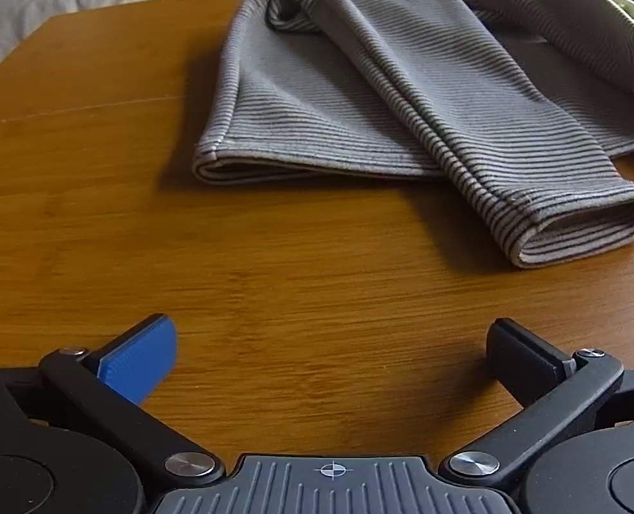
Checking the wooden table at (72, 234) against the striped sweater at (395, 85), the one with less depth is the wooden table.
Looking through the camera, the spot at pixel (508, 64) is about 0.277 metres away.
The actual distance between the wooden table at (72, 234) and the spot at pixel (245, 275) is close to 0.085 metres.
Given the spot at pixel (237, 185) and the spot at pixel (109, 290), the farther one from the lens is the spot at pixel (237, 185).
In the depth comparison of the spot at pixel (304, 485) and the spot at pixel (245, 275), the closer one is the spot at pixel (304, 485).
